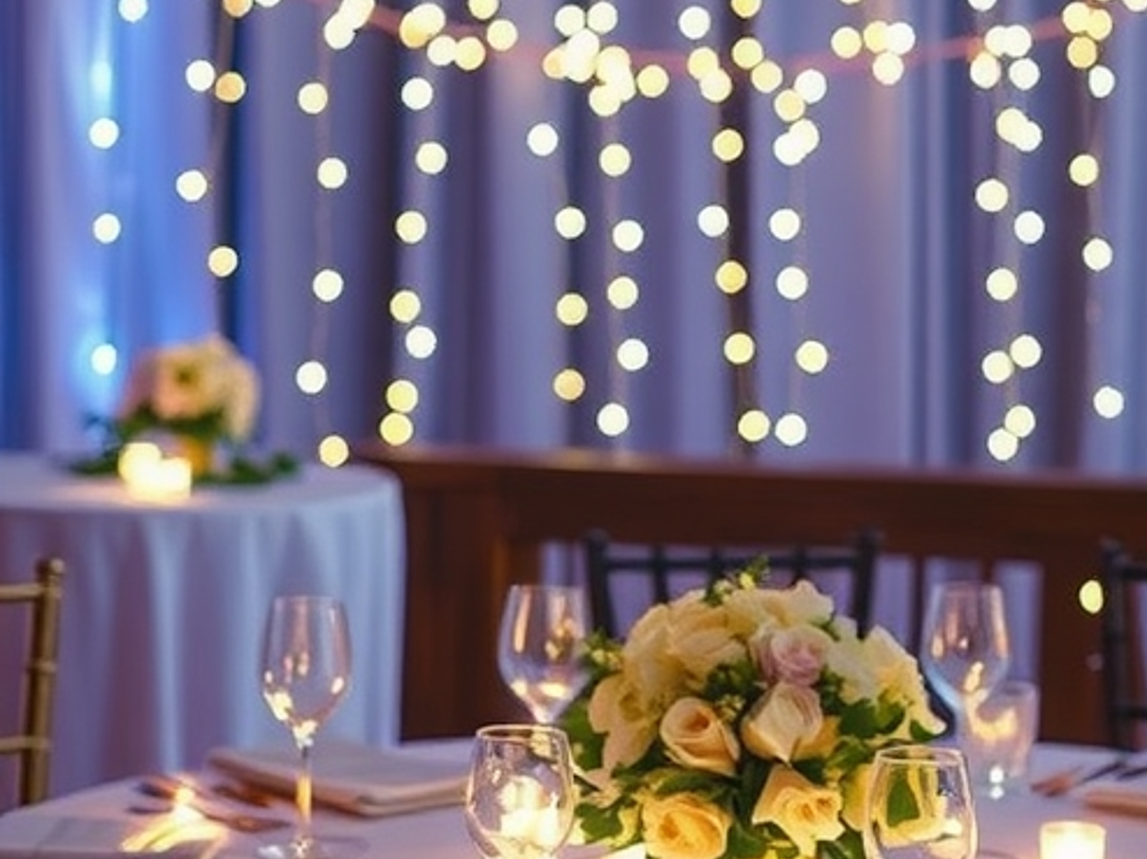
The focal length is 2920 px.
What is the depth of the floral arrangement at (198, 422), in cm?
439.5
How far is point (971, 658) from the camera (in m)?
2.432
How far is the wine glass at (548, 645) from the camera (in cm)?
238.9
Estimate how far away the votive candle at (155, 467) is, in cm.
424.6
